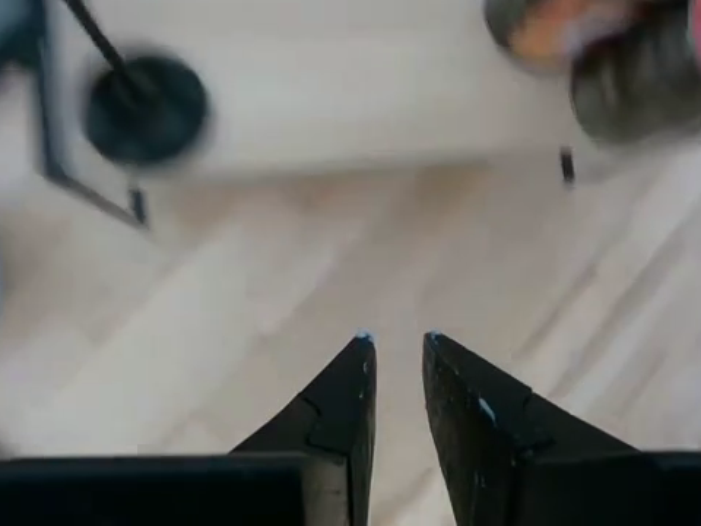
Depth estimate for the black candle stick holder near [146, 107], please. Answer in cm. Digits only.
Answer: 25.3
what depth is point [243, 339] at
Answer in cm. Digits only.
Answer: 41.1
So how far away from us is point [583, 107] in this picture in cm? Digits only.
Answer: 30.3
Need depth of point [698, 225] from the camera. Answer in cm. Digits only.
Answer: 49.7
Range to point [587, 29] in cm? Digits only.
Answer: 25.8
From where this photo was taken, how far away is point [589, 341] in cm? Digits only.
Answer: 46.8
